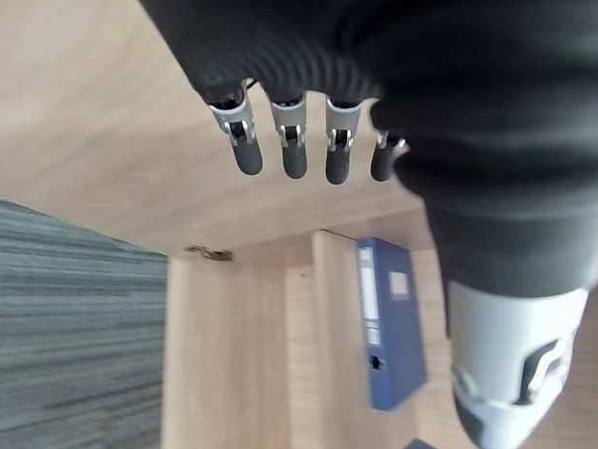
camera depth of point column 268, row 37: 6.5 cm.
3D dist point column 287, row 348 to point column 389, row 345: 34.0 cm.
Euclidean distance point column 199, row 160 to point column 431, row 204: 29.3 cm.
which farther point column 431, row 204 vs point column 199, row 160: Point column 199, row 160.
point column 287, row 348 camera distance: 73.5 cm.
